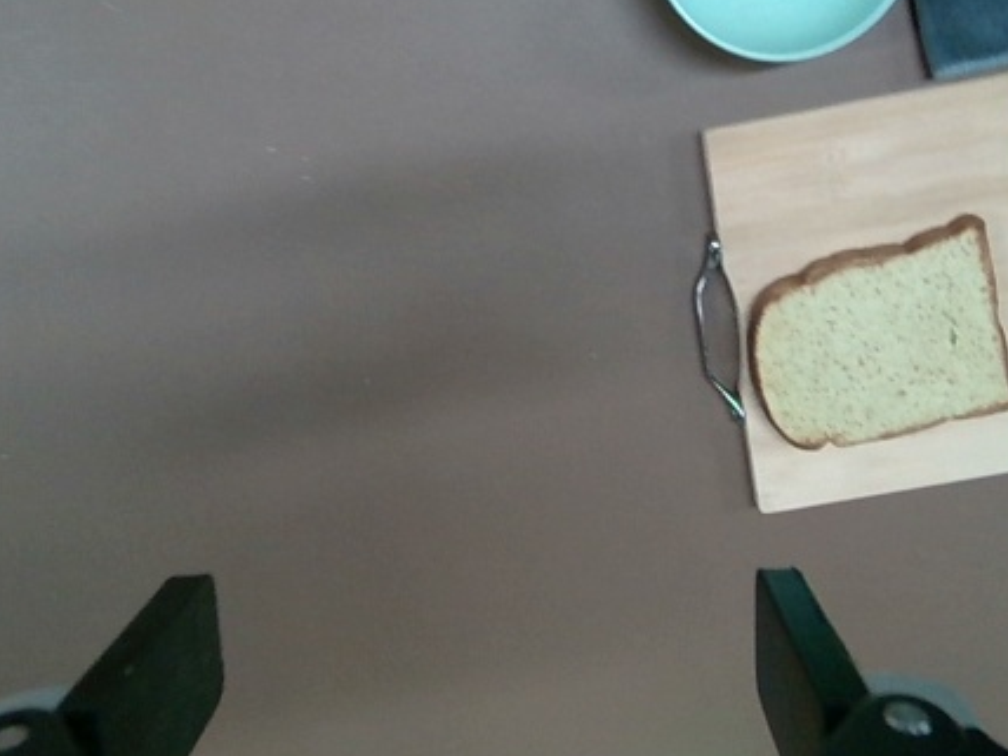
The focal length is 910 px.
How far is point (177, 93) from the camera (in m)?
0.506
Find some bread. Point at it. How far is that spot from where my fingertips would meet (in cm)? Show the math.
Where the fingertips would meet: at (489, 585), depth ≈ 16.4 cm
Bread: at (877, 345), depth ≈ 52.4 cm
Ahead = object depth - fingertip depth = 52.4 - 16.4 = 36.0 cm
Right of the fingertips ≈ 19.9 cm
Down from the fingertips ≈ -0.7 cm
Straight-line distance = √(ahead² + right² + down²) = √(36.0² + 19.9² + (-0.7)²) = 41.1 cm
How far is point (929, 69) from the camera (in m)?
0.507
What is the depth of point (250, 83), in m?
0.505
